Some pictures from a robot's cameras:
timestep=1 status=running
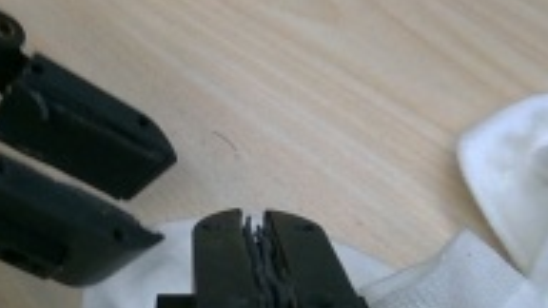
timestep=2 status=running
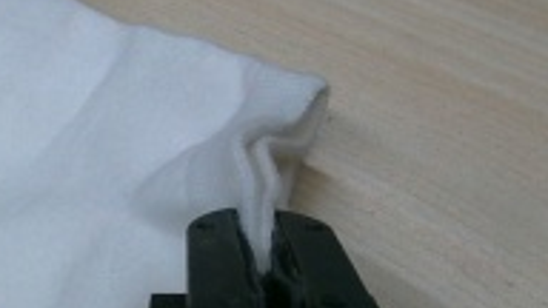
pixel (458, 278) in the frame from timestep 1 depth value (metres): 0.101
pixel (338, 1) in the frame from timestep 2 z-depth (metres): 0.175
